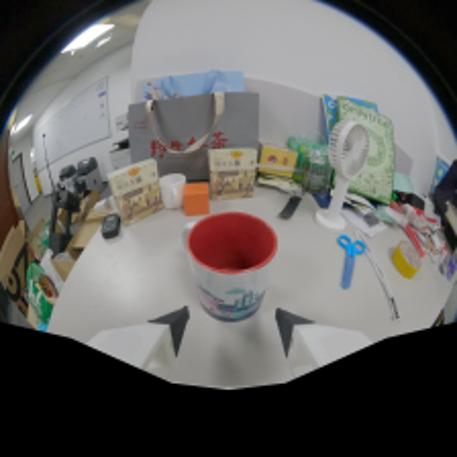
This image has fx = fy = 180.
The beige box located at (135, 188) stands 11 cm high.
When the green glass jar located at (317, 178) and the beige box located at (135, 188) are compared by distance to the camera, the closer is the beige box.
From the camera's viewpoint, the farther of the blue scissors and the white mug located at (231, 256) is the blue scissors.
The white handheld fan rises 19 cm from the table.
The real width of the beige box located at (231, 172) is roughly 10 cm.
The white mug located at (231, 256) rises 9 cm from the table.
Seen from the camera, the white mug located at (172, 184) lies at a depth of 32 cm.
